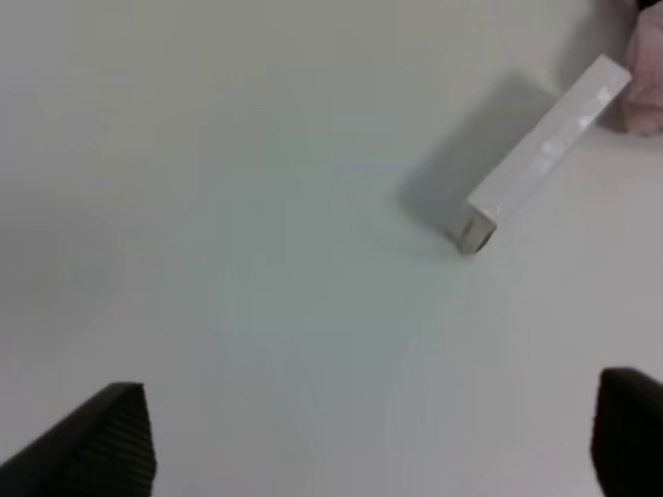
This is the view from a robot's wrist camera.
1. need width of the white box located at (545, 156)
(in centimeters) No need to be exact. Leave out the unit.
3
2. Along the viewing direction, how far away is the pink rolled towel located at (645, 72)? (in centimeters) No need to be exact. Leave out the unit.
47
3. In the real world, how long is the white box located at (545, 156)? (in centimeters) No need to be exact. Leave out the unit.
17
